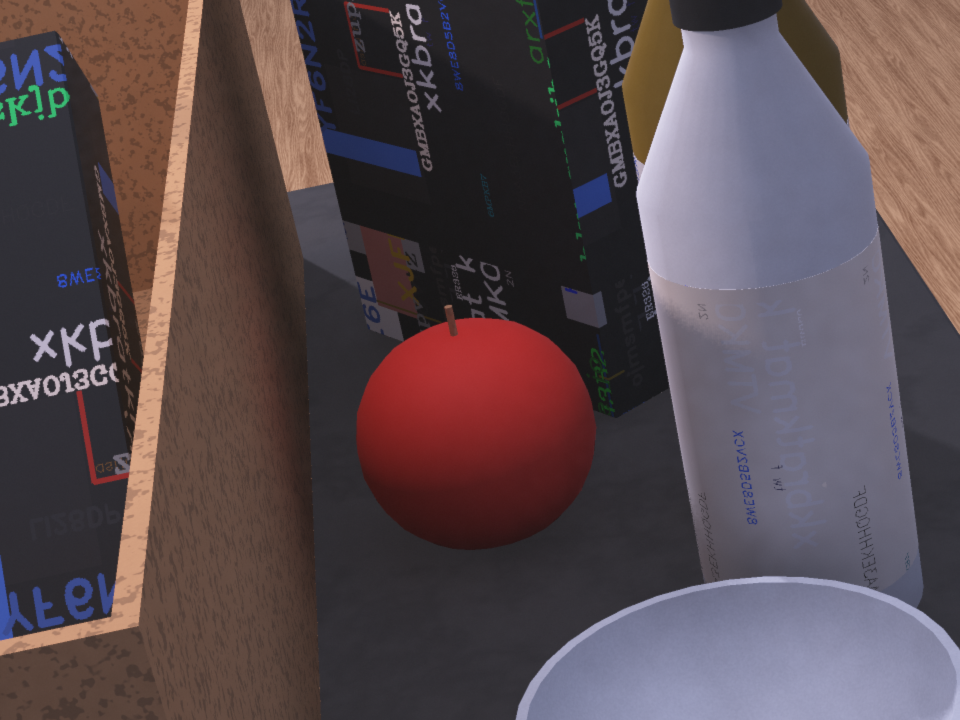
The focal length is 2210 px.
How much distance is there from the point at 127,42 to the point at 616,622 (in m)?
0.45

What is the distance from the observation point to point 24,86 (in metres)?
0.65

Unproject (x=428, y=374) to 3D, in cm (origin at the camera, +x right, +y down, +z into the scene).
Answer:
(-1.7, 0.5, 70.9)

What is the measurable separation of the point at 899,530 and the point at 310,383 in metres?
0.31

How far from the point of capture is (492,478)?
701 millimetres

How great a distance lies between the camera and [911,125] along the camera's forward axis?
3.17 m

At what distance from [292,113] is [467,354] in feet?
10.19

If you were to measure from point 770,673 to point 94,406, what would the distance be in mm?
204

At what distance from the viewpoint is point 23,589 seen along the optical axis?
24.12 inches

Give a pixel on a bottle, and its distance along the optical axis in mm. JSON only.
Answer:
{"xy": [775, 315], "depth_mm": 602}

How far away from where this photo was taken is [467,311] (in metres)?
0.86

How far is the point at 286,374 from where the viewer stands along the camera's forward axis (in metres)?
0.80

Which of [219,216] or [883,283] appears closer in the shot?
[883,283]

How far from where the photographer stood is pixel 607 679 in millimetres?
616

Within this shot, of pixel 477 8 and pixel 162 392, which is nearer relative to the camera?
pixel 162 392

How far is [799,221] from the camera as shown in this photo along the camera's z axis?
1.943 ft

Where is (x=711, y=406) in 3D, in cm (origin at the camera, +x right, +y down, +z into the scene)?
(6.5, 1.3, 62.4)

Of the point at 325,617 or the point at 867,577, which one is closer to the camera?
the point at 867,577
